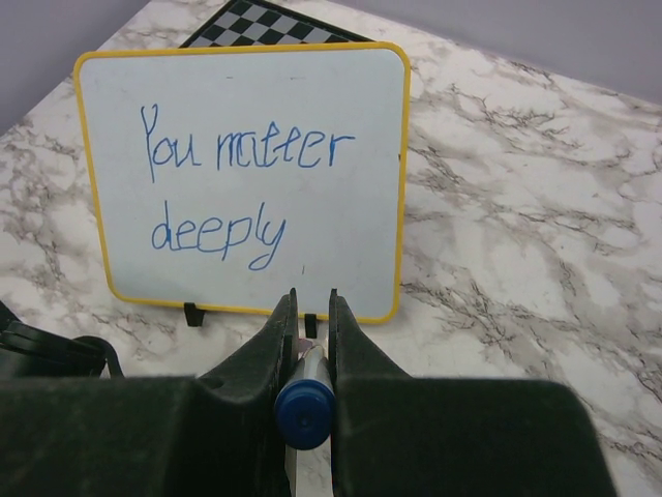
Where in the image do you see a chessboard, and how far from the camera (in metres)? (274, 23), 0.691 meters
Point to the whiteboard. (352, 155)
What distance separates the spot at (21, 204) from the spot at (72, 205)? approximately 0.098 meters
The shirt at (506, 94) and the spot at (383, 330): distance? no shirt in view
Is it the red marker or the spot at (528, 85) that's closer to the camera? red marker not visible
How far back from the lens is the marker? approximately 0.069 meters
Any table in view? yes
